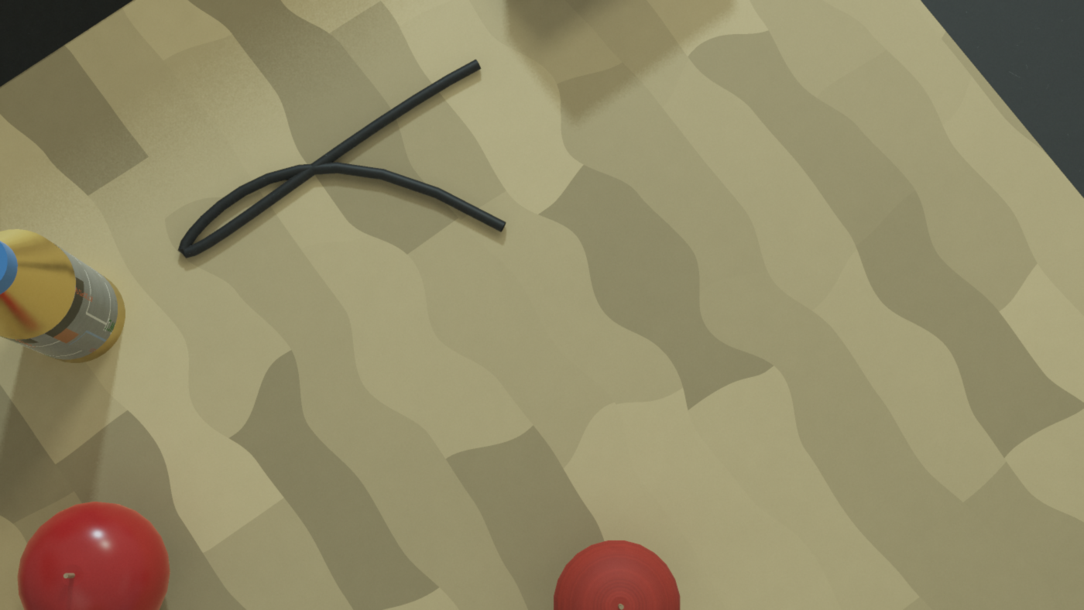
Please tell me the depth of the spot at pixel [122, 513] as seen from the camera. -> About 72.8 cm.
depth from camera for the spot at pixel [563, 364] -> It's 79.6 cm away.
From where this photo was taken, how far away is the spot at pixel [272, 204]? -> The spot at pixel [272, 204] sits about 80.9 cm away.
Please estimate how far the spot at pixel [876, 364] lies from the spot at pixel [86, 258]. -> Roughly 47.9 cm.
